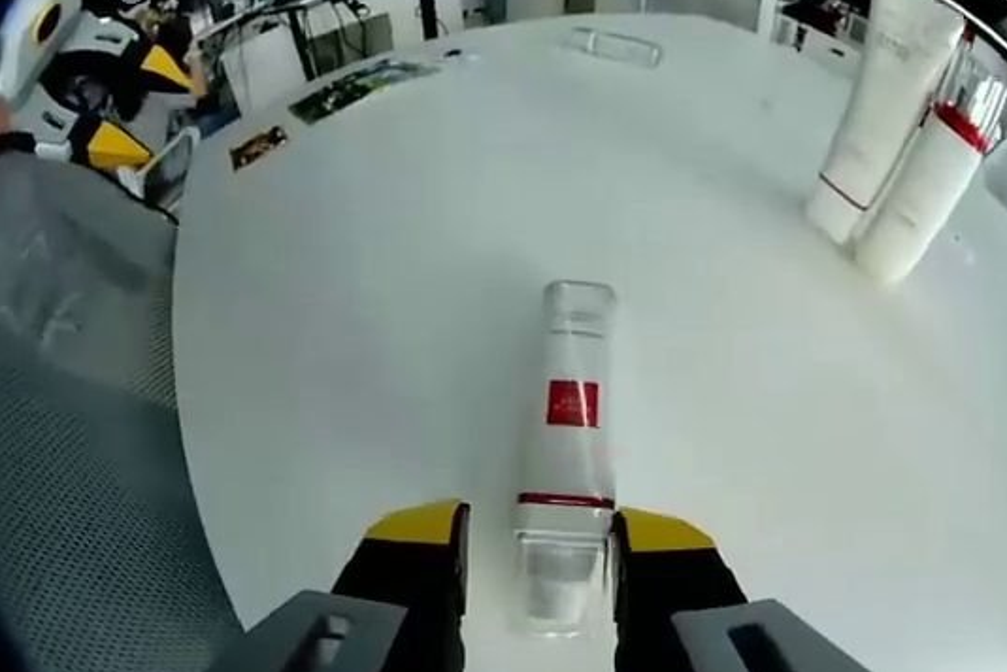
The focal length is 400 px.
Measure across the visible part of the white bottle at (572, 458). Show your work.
True span ≈ 2.4 cm
Edges: (525, 453), (609, 463)
Apparent span = sqrt((609 - 525)^2 + (463 - 453)^2) = 85 px
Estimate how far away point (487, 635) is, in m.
0.099
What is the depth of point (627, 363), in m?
0.157
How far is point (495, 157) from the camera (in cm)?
24.7
